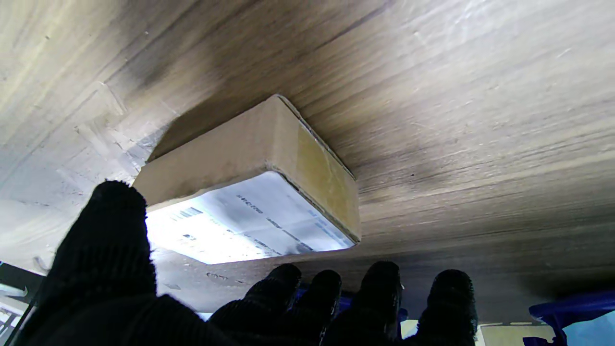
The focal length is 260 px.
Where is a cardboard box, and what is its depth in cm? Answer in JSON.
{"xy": [248, 192], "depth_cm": 11.4}
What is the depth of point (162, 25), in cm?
10.8
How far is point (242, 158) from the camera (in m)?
0.113
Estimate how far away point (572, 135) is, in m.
0.122
